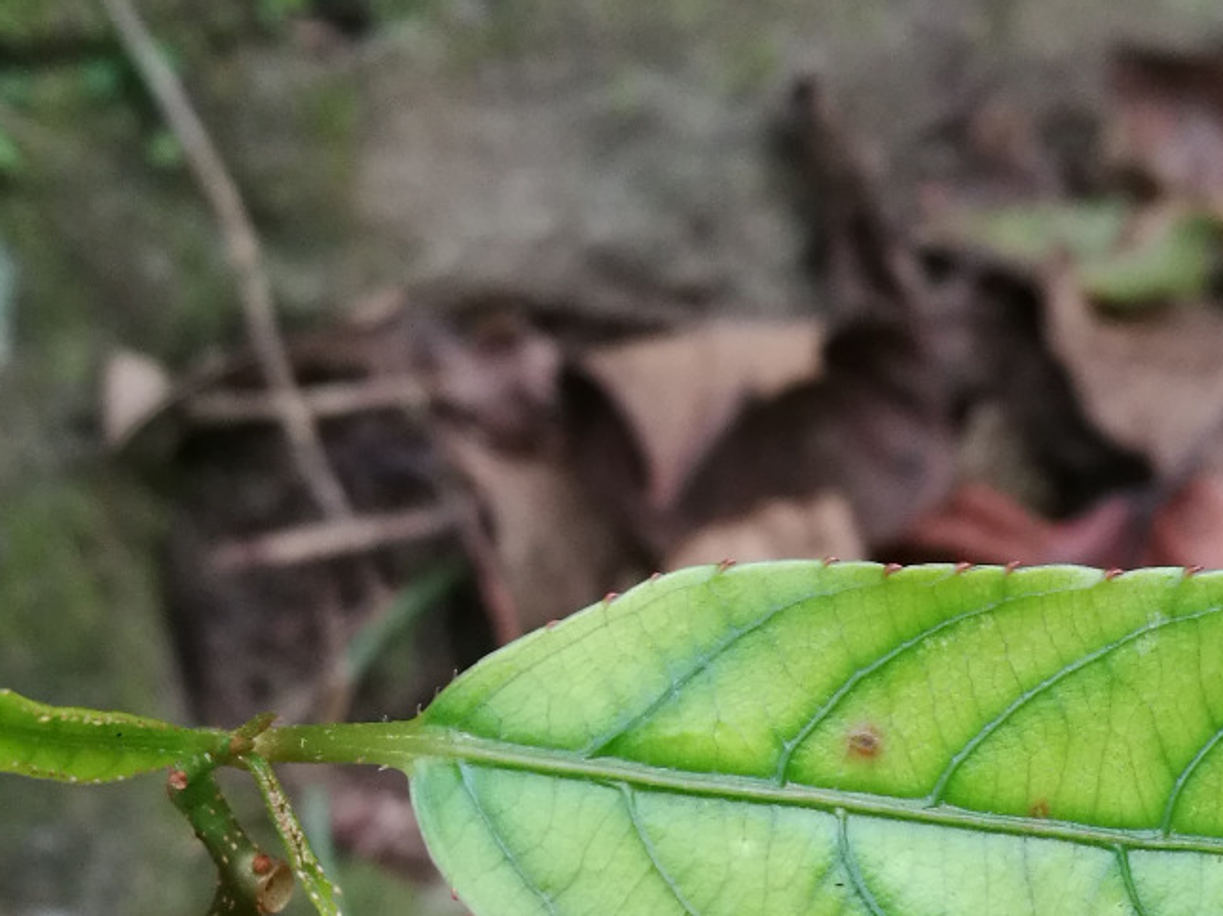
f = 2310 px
Q: What's the distance from my viewpoint to the dry brown leaf at (700, 389)? Use mm.
A: around 302 mm
